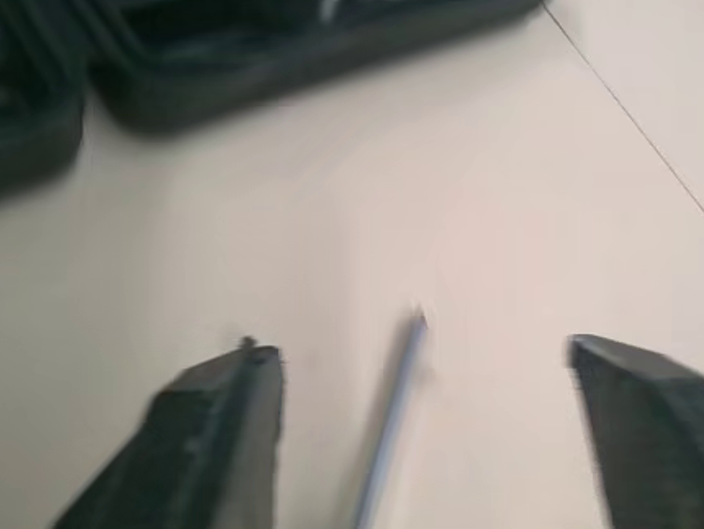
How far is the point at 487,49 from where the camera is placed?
0.253 m

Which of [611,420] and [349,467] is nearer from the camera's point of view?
[611,420]

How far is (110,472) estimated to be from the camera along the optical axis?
67 millimetres

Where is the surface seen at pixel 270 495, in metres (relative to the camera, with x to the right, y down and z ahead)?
(-0.012, 0.032, 0.089)

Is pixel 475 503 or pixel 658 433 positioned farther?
pixel 475 503

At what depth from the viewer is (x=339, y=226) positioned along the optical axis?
19.2 cm

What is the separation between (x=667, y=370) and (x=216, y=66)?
0.145m

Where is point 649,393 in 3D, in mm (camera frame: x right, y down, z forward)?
(35, 15, 73)

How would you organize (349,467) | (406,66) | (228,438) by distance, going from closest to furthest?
(228,438) < (349,467) < (406,66)

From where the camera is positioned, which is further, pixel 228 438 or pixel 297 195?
pixel 297 195

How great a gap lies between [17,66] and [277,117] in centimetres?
7.2

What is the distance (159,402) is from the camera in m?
0.077

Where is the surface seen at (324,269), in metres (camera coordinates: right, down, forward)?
(-0.008, 0.002, 0.184)

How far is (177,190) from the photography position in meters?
0.182

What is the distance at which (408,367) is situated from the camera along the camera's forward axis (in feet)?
0.575

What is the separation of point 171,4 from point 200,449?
0.165m

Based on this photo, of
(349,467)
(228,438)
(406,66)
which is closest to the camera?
(228,438)

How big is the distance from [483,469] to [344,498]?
38mm

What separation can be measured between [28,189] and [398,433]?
0.115 m

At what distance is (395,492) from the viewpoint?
0.157 meters

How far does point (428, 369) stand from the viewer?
176mm

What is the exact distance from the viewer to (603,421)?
89 millimetres

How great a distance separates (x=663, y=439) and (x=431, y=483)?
0.099m
